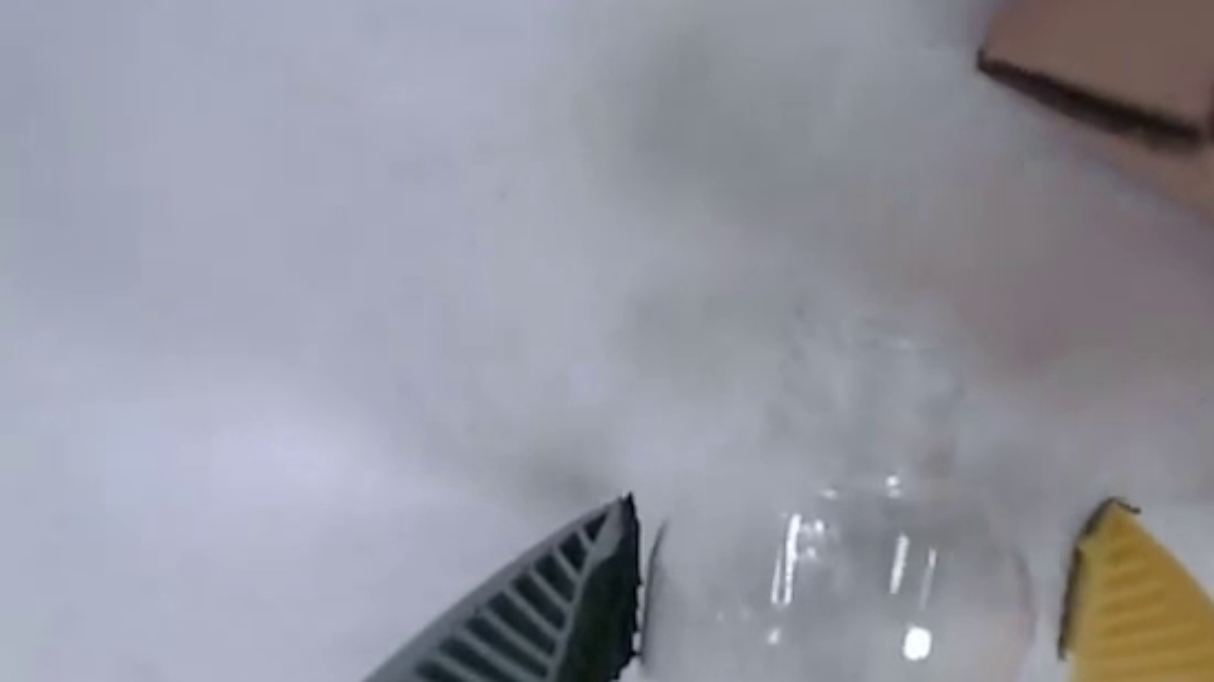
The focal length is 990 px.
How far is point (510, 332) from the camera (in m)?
0.125
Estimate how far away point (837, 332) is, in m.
0.126
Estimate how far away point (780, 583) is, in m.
0.125
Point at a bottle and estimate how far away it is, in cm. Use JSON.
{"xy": [842, 616], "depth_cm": 12.6}
